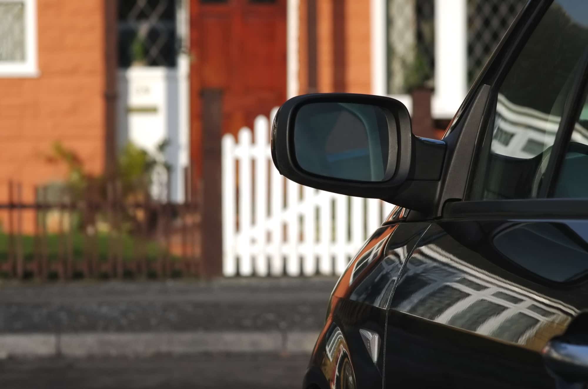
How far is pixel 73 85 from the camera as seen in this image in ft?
73.1

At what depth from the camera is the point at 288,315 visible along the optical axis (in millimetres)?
13742

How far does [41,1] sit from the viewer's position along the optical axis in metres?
22.2

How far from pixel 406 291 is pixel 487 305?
0.60 m

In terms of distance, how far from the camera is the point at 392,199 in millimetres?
3309

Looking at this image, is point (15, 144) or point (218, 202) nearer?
point (218, 202)

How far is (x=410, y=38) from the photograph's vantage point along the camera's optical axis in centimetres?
2253

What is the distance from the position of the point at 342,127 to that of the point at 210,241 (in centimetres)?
1377

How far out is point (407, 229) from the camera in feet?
11.9

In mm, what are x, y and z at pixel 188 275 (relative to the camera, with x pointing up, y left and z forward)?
(-797, 1043, 17344)

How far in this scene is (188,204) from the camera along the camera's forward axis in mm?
17172

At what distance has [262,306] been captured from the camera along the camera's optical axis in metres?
14.4

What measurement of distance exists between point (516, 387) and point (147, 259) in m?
15.1

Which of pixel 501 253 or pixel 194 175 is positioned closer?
pixel 501 253

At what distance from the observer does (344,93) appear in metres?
3.45

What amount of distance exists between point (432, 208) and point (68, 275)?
1400cm

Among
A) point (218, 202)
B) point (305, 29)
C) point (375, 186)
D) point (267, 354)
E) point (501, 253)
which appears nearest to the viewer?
point (501, 253)

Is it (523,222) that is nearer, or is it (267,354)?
(523,222)

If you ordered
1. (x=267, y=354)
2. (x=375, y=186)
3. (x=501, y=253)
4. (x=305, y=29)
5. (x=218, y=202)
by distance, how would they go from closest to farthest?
(x=501, y=253), (x=375, y=186), (x=267, y=354), (x=218, y=202), (x=305, y=29)

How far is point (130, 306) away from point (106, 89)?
8469mm

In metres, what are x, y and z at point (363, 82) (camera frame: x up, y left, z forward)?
(1.42, -0.88, 22.27)

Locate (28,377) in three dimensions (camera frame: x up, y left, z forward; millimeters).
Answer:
(-1139, 1651, 10914)

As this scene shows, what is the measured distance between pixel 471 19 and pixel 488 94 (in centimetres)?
1919
